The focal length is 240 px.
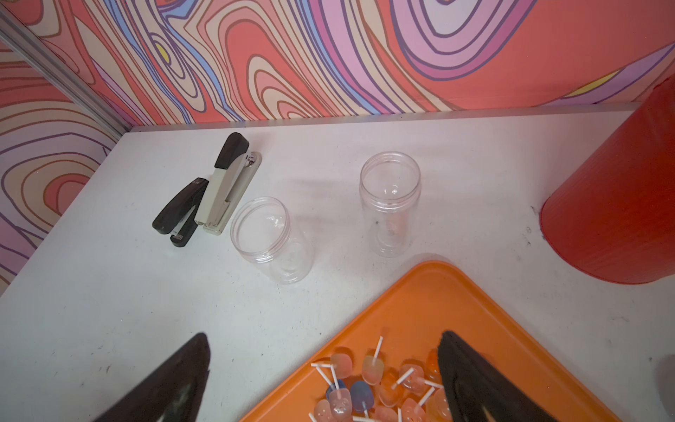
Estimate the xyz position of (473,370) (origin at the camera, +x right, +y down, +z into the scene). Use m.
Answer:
(0.046, 0.046, 0.073)

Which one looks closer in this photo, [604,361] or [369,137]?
[604,361]

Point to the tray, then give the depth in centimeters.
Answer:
(420, 303), 25.8 centimeters

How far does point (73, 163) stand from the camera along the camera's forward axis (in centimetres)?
53.8

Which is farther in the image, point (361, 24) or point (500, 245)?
point (361, 24)

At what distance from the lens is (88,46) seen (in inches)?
17.92

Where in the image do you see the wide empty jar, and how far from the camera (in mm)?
(271, 238), 237 mm

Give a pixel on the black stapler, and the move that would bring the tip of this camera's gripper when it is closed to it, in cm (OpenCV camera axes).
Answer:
[178, 211], offset (-22.1, -4.9, 25.7)

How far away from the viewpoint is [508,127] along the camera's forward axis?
1.140 feet

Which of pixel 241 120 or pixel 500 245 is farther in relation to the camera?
pixel 241 120

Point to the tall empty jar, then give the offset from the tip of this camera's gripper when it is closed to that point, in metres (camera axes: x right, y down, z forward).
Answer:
(391, 204), offset (0.057, -0.055, 0.116)

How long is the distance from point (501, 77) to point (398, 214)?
0.301 m

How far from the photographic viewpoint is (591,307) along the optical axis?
227 mm

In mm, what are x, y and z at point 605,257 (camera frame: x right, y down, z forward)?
(253, 40, 214)

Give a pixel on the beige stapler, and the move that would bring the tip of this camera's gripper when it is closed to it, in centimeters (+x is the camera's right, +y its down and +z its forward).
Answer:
(225, 190), offset (-15.8, -8.0, 27.5)

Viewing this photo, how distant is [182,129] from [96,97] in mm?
211

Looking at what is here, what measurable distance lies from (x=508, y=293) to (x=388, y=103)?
32.7 centimetres

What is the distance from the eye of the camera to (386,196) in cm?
20.9

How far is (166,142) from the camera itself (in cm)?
52.3

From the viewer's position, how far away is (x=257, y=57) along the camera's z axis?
41.0cm

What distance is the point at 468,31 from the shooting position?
320 millimetres

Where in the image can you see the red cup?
(614, 190)

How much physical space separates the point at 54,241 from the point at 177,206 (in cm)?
31.3
